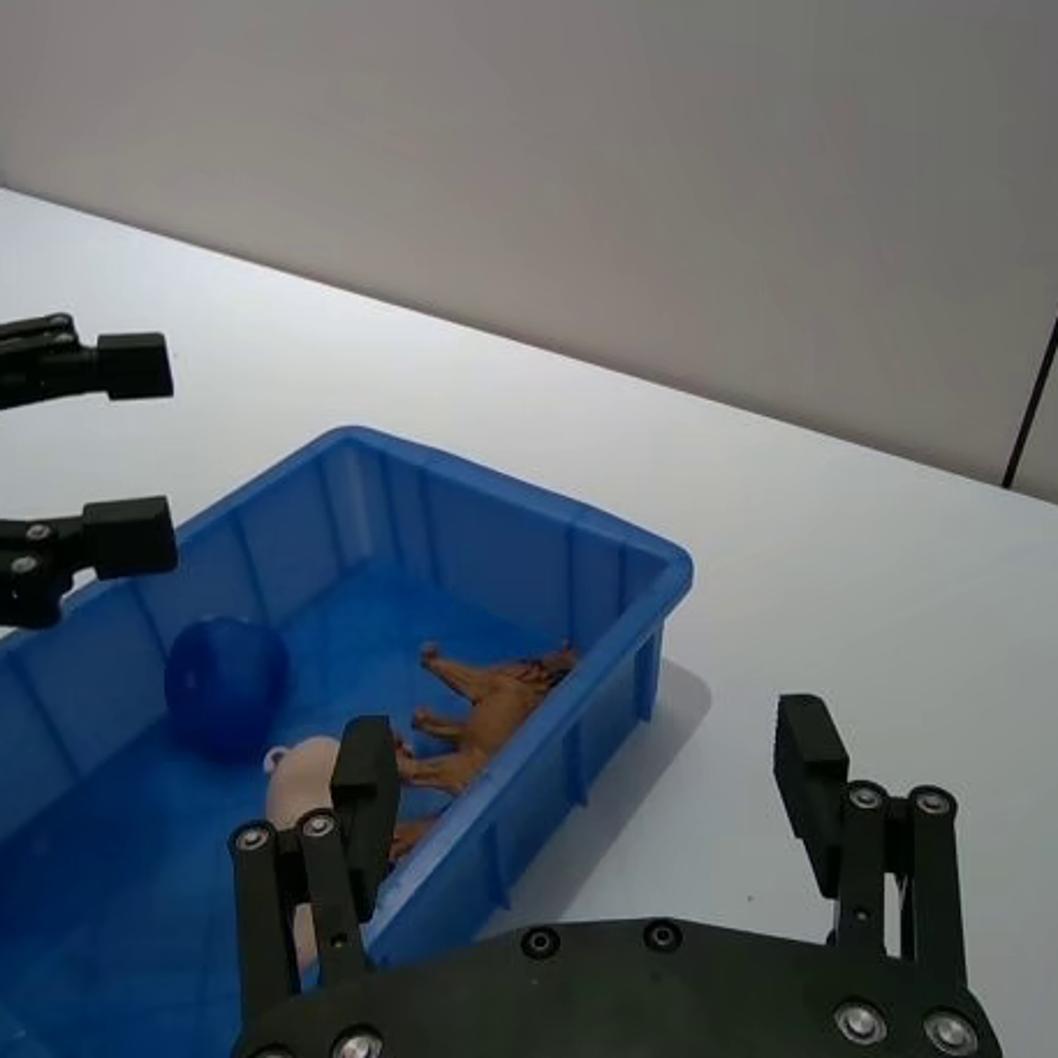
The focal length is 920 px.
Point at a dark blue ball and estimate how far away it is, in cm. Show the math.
Position in the image: (228, 684)
Edges: (212, 761), (236, 619)
Size in pixels = √((236 − 212)² + (761 − 619)²) = 144 px
Real size ≈ 5.6 cm
Distance from the camera = focal length × real size / size in pixels = 920 × 5.6 / 144 = 35.8 cm
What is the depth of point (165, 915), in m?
0.297
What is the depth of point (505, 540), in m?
0.374
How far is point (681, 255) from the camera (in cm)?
53.1
